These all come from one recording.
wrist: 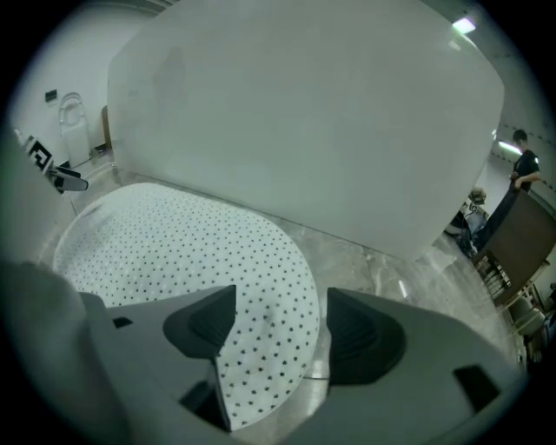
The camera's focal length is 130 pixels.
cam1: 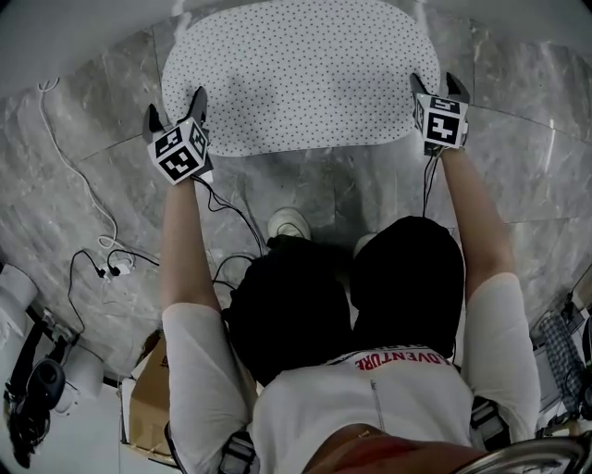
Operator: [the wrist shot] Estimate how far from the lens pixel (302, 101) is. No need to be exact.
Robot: 214mm
